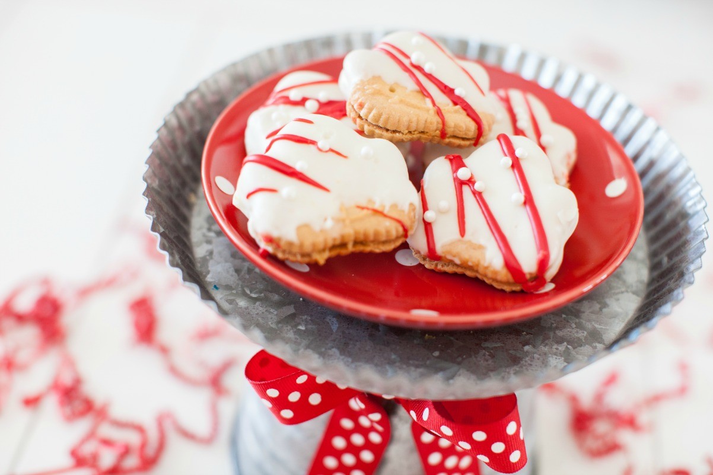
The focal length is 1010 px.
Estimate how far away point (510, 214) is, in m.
0.399
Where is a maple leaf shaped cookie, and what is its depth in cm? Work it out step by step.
Pixel: (325, 193)
Endpoints: (236, 187), (417, 198)
Size in pixels = √((417 - 236)² + (198 - 187)²) = 181 px
True size ≈ 7.0 cm
Distance = focal length × true size / size in pixels = 1010 × 7.0 / 181 = 39.1 cm
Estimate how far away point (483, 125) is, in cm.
41.9
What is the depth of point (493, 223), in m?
0.397
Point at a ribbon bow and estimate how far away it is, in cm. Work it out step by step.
Pixel: (371, 423)
Endpoints: (254, 389), (523, 450)
Size in pixels = √((523 - 254)² + (450 - 389)²) = 276 px
True size ≈ 12.0 cm
Distance = focal length × true size / size in pixels = 1010 × 12.0 / 276 = 43.9 cm
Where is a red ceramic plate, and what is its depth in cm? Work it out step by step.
Pixel: (419, 282)
Endpoints: (216, 218), (633, 236)
Size in pixels = √((633 - 216)² + (236 - 218)²) = 417 px
True size ≈ 16.6 cm
Distance = focal length × true size / size in pixels = 1010 × 16.6 / 417 = 40.2 cm
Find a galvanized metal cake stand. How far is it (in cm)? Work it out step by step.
Pixel: (392, 344)
Endpoints: (182, 276), (700, 259)
Size in pixels = √((700 - 182)² + (276 - 259)²) = 518 px
True size ≈ 22.2 cm
Distance = focal length × true size / size in pixels = 1010 × 22.2 / 518 = 43.3 cm
